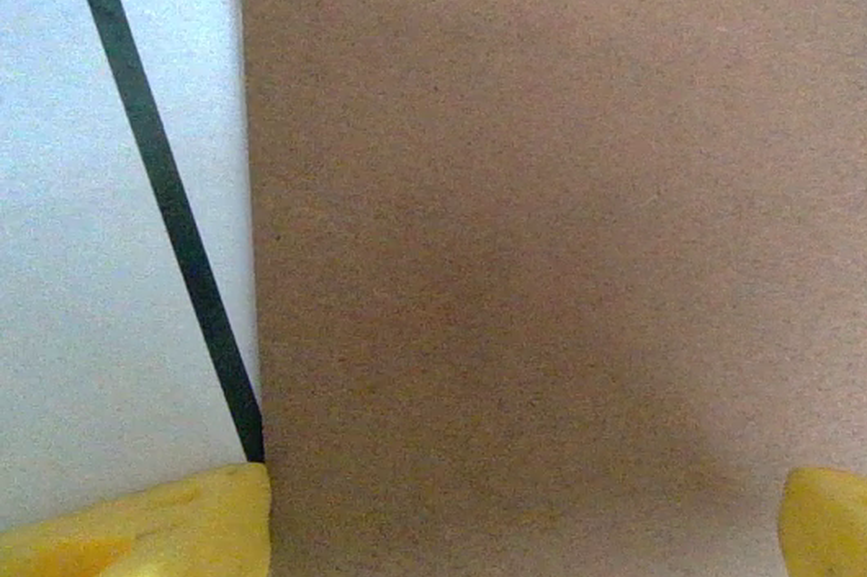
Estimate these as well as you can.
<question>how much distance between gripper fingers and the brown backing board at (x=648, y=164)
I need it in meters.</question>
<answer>0.056</answer>
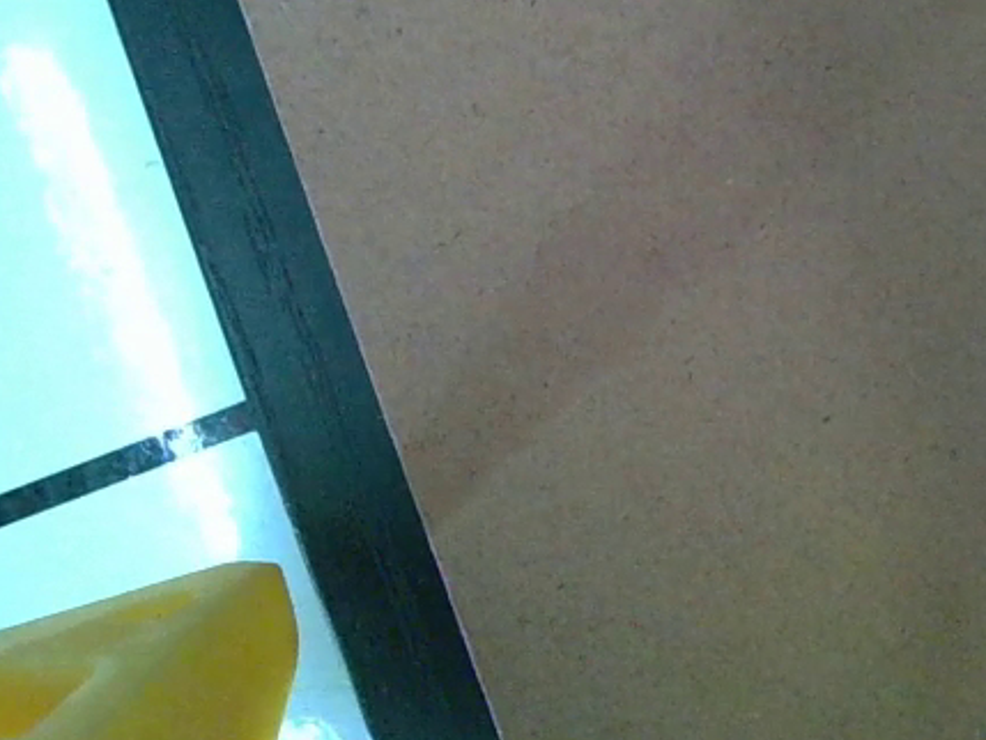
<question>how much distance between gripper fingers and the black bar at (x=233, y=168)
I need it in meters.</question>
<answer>0.073</answer>
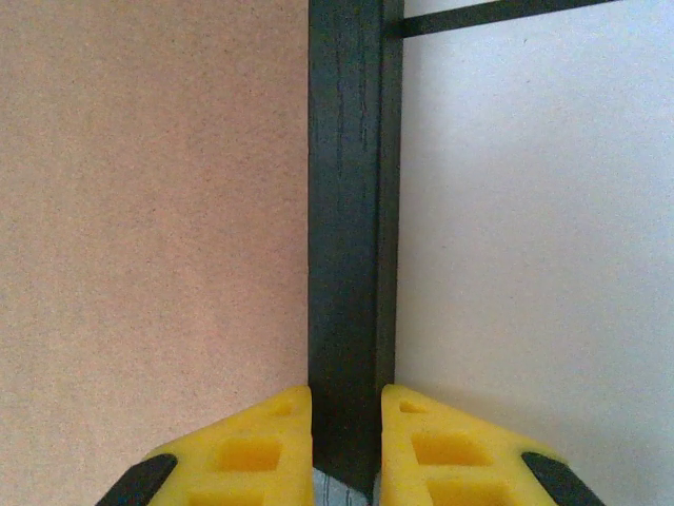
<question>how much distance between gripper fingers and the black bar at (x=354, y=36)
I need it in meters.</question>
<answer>0.077</answer>
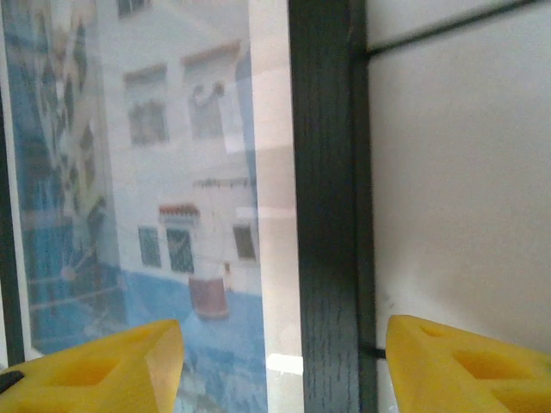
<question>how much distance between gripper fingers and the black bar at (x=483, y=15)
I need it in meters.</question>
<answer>0.103</answer>
